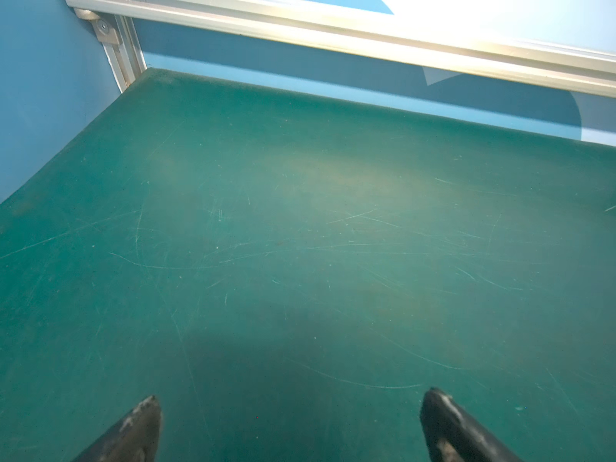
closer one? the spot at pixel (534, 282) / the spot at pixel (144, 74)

The spot at pixel (534, 282)

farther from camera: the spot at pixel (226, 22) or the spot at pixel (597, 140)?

The spot at pixel (597, 140)

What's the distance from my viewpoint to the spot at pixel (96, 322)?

14.8 cm

